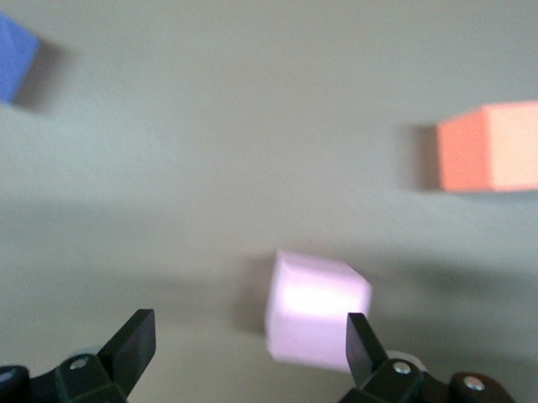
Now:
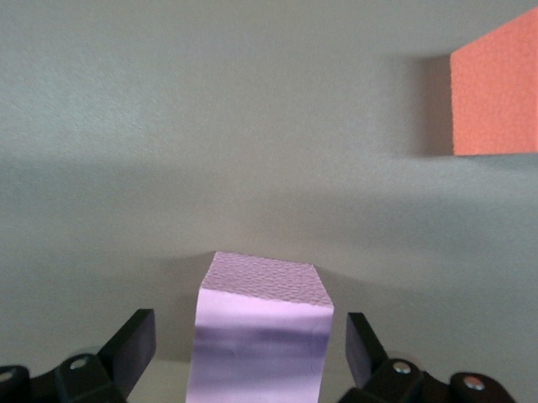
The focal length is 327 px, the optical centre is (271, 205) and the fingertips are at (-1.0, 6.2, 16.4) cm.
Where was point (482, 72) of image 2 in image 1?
[459, 140]
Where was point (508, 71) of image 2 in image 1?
[474, 142]
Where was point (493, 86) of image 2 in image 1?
[466, 150]
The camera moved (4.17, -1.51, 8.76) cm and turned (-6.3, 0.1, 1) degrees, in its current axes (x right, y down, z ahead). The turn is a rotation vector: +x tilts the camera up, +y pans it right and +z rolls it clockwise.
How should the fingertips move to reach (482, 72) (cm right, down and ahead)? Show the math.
Match in image 1: (459, 140)
Lens distortion: small
With the camera's turn undone = (459, 140) rotated by (6.3, -0.1, -1) degrees = (462, 98)
Parallax in y = 98 - 72 = 26 px
Pixels from centre = 98 - 205 = -107 px
Depth = (focal length × move down - pixels from centre × move ahead) / parallax = (327 × (-1.51) - (-107) × 8.76) / 26 = (-493.77 - (-937.32)) / 26 = 443.55 / 26 = 17.1 cm
Right of the camera ≈ 11.2 cm
Down from the camera ≈ -7.0 cm
From the fingertips = (right, down, depth) - fingertips = (11.2, -7.0, 17.1) - (-1.0, 6.2, 16.4) = (12.2, -13.2, 0.7) cm
Between the fingers? no
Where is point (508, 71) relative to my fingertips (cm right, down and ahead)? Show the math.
Match in image 1: (474, 142)
Lens distortion: small
With the camera's turn undone = (474, 142) rotated by (6.3, -0.1, -1) degrees = (478, 100)
Parallax in x = 478 - 508 = -30 px
Pixels from centre = 478 - 271 = 207 px
Depth = (focal length × move right - pixels from centre × move ahead) / parallax = (327 × 4.17 - 207 × 8.76) / (-30) = (1363.59 - 1813.32) / (-30) = -449.73 / (-30) = 15.0 cm
Right of the camera = (x - centre x) × depth / focal length = (508 - 271) × 15.0 / 327 = 10.9 cm
Down from the camera = (y - centre y) × depth / focal length = (71 - 205) × 15.0 / 327 = -6.1 cm
From the fingertips = (right, down, depth) - fingertips = (10.9, -6.1, 15.0) - (-1.0, 6.2, 16.4) = (11.9, -12.3, -1.4) cm
Between the fingers? no
